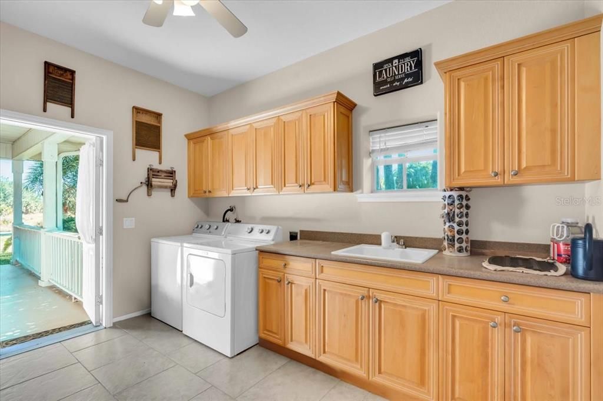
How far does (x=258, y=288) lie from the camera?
2.52 metres

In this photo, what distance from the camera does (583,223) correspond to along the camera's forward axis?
173 cm

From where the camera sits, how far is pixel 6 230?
4820 millimetres

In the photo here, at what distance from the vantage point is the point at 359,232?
2.63 m

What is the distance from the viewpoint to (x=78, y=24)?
94.1 inches

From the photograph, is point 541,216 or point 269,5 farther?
point 269,5

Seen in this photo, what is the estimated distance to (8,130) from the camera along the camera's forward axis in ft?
14.0

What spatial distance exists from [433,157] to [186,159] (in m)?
3.07

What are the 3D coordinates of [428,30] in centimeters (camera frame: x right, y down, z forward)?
(104, -140, 228)

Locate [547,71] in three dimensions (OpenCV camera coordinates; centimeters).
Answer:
(138, -72, 155)

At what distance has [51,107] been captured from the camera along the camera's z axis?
2.62m

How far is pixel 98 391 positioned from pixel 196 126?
3111mm

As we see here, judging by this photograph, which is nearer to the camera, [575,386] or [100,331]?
[575,386]

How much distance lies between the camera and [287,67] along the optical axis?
3180mm

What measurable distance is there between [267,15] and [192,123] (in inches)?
80.6

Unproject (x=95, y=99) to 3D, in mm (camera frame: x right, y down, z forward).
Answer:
(-2169, -1071, 2926)

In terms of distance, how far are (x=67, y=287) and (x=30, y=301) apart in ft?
1.28

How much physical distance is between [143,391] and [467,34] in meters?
3.52

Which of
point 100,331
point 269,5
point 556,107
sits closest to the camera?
point 556,107

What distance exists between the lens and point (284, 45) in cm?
276

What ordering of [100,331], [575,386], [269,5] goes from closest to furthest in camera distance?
[575,386]
[269,5]
[100,331]

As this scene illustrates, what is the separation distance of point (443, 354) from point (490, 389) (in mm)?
251
